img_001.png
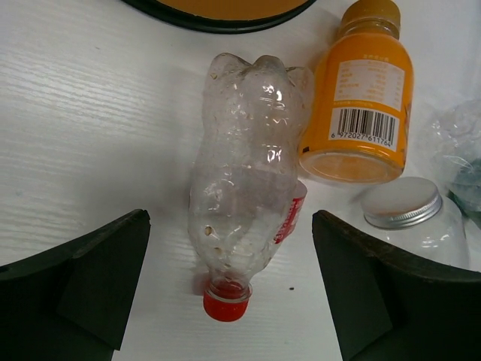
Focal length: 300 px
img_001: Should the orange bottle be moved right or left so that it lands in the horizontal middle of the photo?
Left.
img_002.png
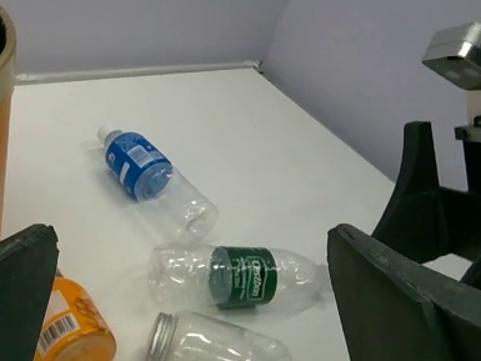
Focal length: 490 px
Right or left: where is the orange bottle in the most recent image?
Left.
